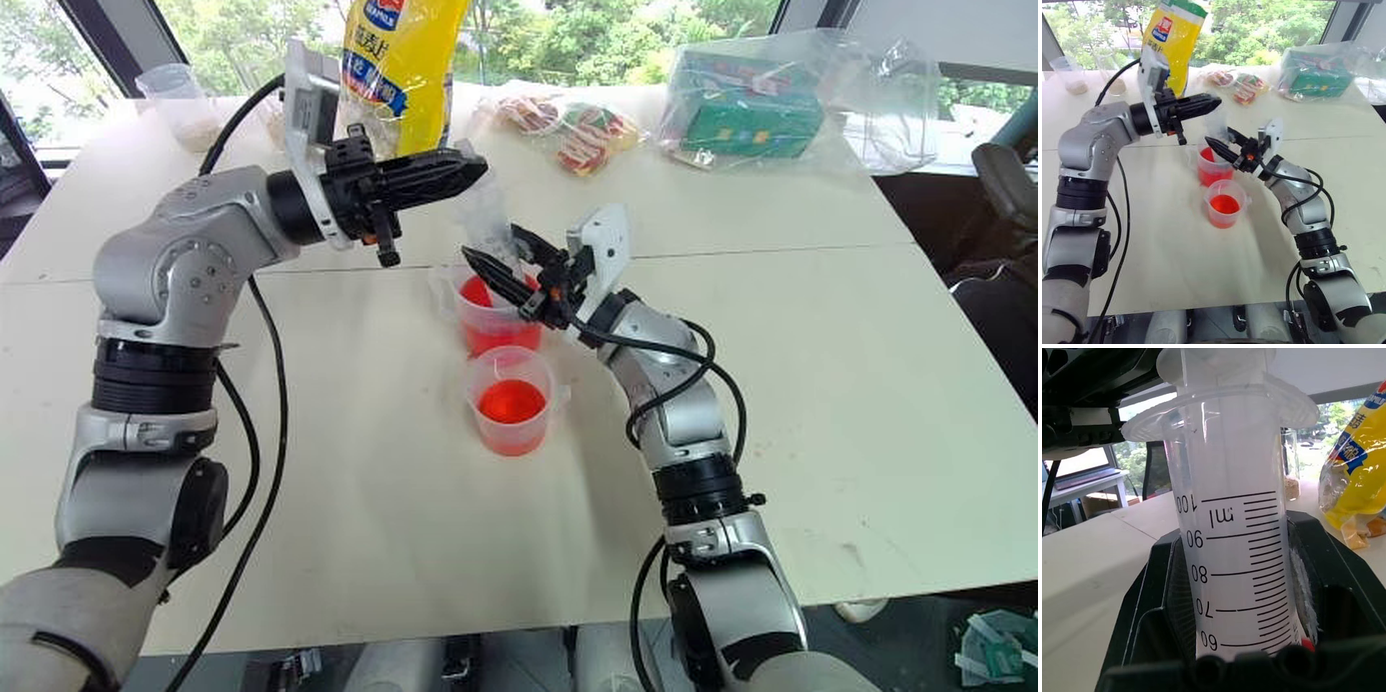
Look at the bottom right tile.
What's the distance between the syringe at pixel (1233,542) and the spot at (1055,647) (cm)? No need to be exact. 24
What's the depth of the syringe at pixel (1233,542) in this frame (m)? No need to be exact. 0.07
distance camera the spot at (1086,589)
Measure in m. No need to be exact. 0.33
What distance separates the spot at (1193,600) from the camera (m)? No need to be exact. 0.08
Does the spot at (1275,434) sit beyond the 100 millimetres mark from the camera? No.
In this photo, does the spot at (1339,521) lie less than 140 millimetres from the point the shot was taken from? No.
